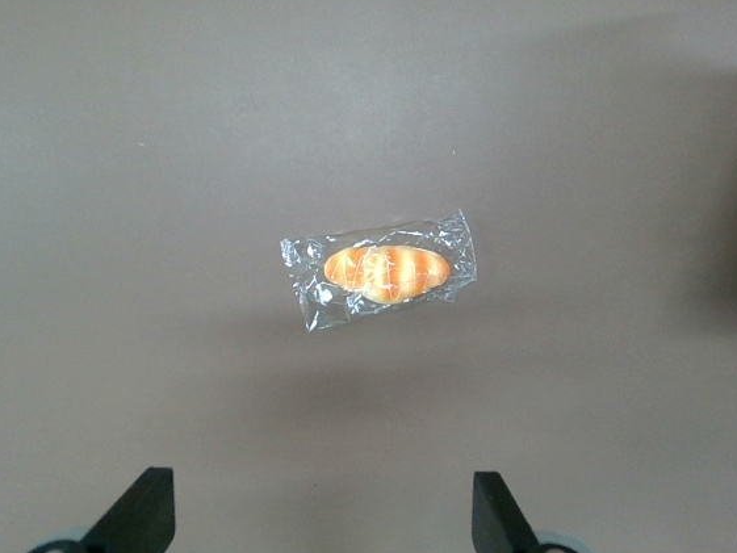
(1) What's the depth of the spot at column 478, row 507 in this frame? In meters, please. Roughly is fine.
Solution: 0.14 meters.
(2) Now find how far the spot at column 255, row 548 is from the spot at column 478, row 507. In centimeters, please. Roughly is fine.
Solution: 57 centimeters.
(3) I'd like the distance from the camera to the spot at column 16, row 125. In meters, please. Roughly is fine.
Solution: 0.53 meters.
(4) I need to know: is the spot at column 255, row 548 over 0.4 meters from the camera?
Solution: Yes.
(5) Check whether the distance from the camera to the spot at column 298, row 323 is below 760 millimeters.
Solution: Yes.
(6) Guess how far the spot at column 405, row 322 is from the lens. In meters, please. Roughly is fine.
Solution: 0.57 meters.
